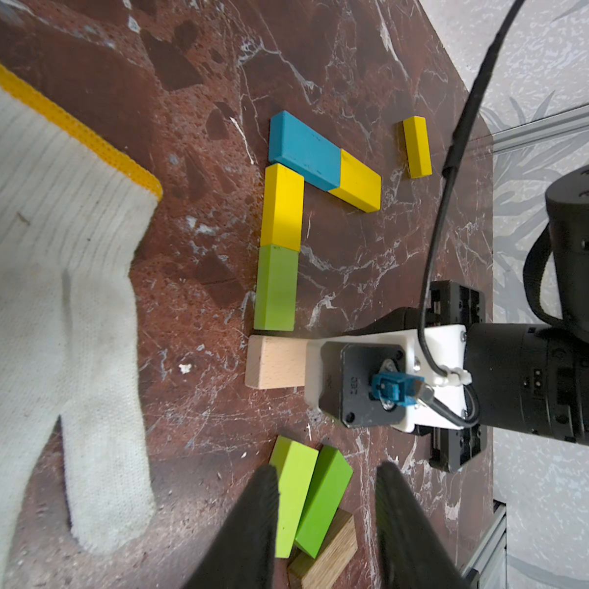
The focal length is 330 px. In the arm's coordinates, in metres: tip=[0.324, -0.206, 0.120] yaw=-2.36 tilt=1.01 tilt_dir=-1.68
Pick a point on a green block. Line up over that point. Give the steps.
Green block: pixel (334, 471)
Where the gripper would land: (158, 417)
Error right in the picture: about 0.121 m
Error up in the picture: about -0.058 m
Picture right, in the arm's axes = (cos(yaw), sin(yaw)) = (cos(-2.36), sin(-2.36)) = (-0.710, -0.704)
Picture up, in the arm's axes = (-sin(yaw), cos(yaw)) = (0.704, -0.710)
Move = error right * picture right + error up * picture up = 0.121 * (-0.710, -0.704) + (-0.058) * (0.704, -0.710) = (-0.127, -0.044) m
Goal = tip + move = (0.324, -0.206) + (-0.127, -0.044) = (0.197, -0.250) m
Distance to move = sqrt((-0.127)^2 + (-0.044)^2) = 0.134 m
Already lined up (within 0.02 m)? 0.134 >= 0.02, so no
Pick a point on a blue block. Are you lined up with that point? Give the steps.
Blue block: pixel (301, 148)
Where the gripper would land: (158, 417)
Error right in the picture: about 0.079 m
Error up in the picture: about 0.154 m
Picture right, in the arm's axes = (cos(yaw), sin(yaw)) = (cos(-2.36), sin(-2.36)) = (-0.710, -0.704)
Picture up, in the arm's axes = (-sin(yaw), cos(yaw)) = (0.704, -0.710)
Move = error right * picture right + error up * picture up = 0.079 * (-0.710, -0.704) + 0.154 * (0.704, -0.710) = (0.052, -0.165) m
Goal = tip + move = (0.324, -0.206) + (0.052, -0.165) = (0.376, -0.371) m
Distance to move = sqrt(0.052^2 + (-0.165)^2) = 0.173 m
Lined up (within 0.02 m)? 0.173 >= 0.02, so no
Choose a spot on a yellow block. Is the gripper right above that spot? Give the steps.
Yellow block: pixel (360, 182)
Where the gripper would land: (158, 417)
Error right in the picture: about 0.150 m
Error up in the picture: about 0.153 m
Picture right, in the arm's axes = (cos(yaw), sin(yaw)) = (cos(-2.36), sin(-2.36)) = (-0.710, -0.704)
Picture up, in the arm's axes = (-sin(yaw), cos(yaw)) = (0.704, -0.710)
Move = error right * picture right + error up * picture up = 0.150 * (-0.710, -0.704) + 0.153 * (0.704, -0.710) = (0.001, -0.214) m
Goal = tip + move = (0.324, -0.206) + (0.001, -0.214) = (0.325, -0.420) m
Distance to move = sqrt(0.001^2 + (-0.214)^2) = 0.214 m
Lined up (within 0.02 m)? 0.214 >= 0.02, so no
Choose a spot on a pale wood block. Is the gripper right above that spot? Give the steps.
Pale wood block: pixel (275, 354)
Where the gripper would land: (158, 417)
Error right in the picture: about 0.061 m
Error up in the picture: about 0.025 m
Picture right, in the arm's axes = (cos(yaw), sin(yaw)) = (cos(-2.36), sin(-2.36)) = (-0.710, -0.704)
Picture up, in the arm's axes = (-sin(yaw), cos(yaw)) = (0.704, -0.710)
Move = error right * picture right + error up * picture up = 0.061 * (-0.710, -0.704) + 0.025 * (0.704, -0.710) = (-0.026, -0.061) m
Goal = tip + move = (0.324, -0.206) + (-0.026, -0.061) = (0.298, -0.267) m
Distance to move = sqrt((-0.026)^2 + (-0.061)^2) = 0.066 m
Lined up (within 0.02 m)? 0.066 >= 0.02, so no
